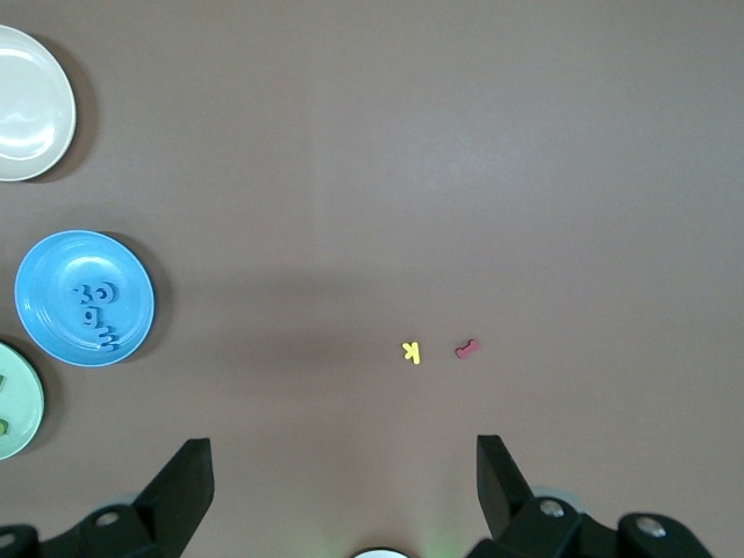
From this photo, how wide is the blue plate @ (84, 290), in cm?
19.8cm
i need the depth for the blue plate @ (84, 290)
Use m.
0.646m
